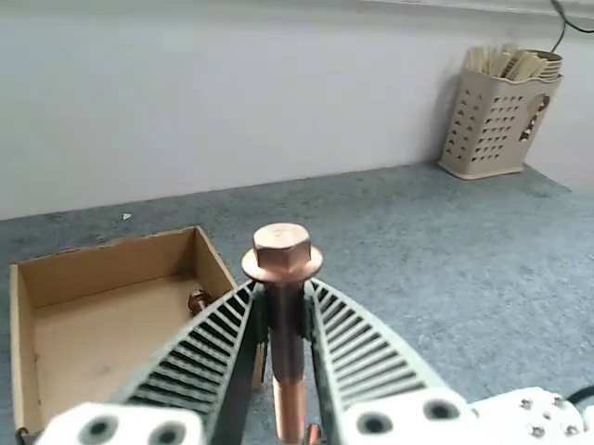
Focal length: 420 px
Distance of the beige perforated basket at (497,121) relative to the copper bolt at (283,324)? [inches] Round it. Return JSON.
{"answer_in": 24}
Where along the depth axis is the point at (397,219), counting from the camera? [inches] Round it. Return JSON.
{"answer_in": 21}
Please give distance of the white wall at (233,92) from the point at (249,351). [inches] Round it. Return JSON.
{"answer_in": 17}
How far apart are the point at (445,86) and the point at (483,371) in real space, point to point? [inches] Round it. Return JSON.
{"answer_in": 17}
